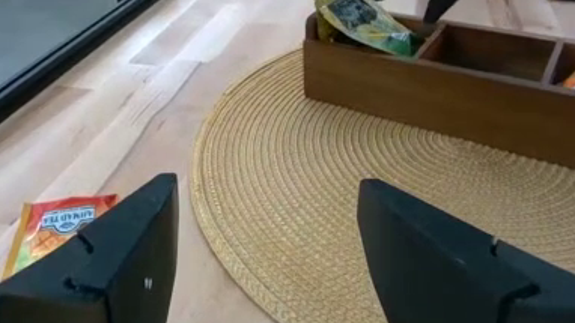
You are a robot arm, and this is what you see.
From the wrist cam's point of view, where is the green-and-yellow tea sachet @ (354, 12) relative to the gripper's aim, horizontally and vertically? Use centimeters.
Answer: The offset is 8.1cm right and 0.2cm up.
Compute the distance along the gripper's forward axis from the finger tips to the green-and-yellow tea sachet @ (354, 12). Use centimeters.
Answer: Looks like 26.6cm.
